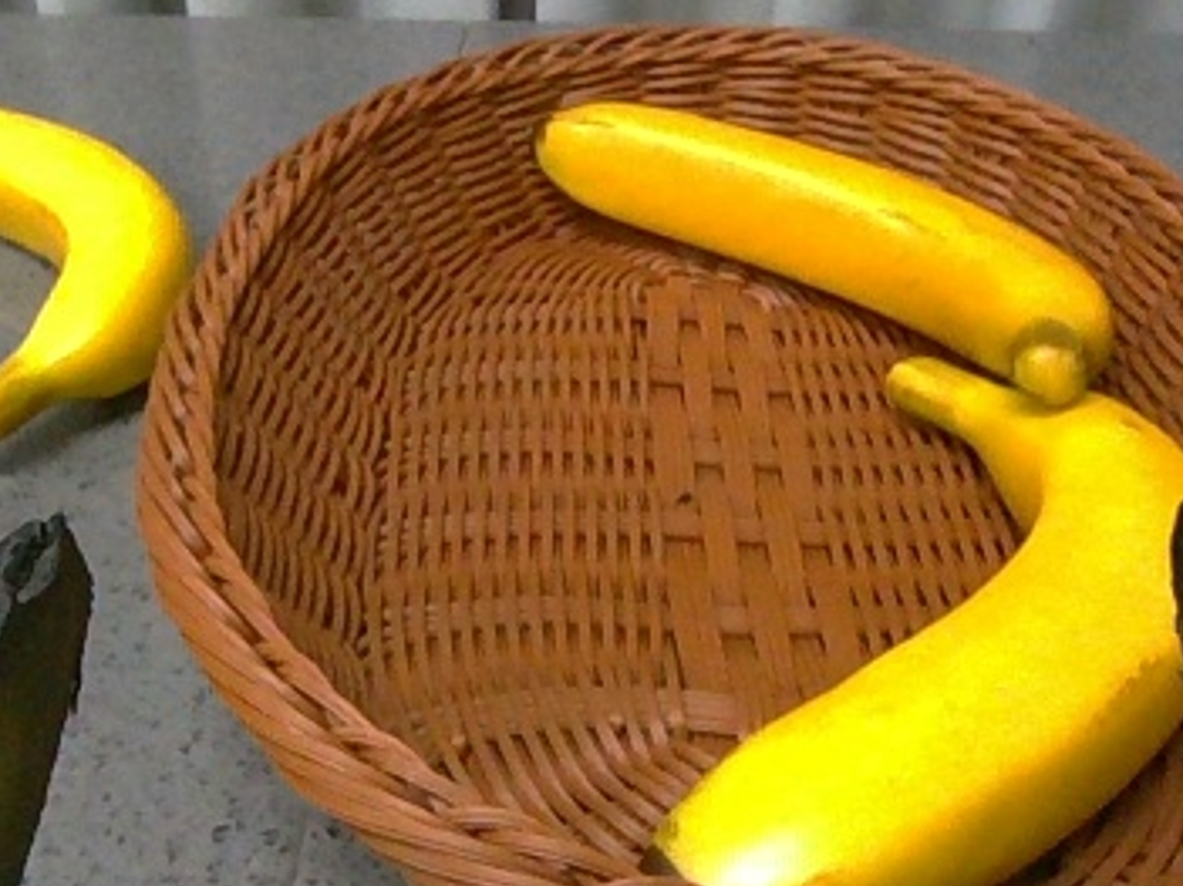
the yellow banana @ (834,220) physical width - 3.8 centimetres.
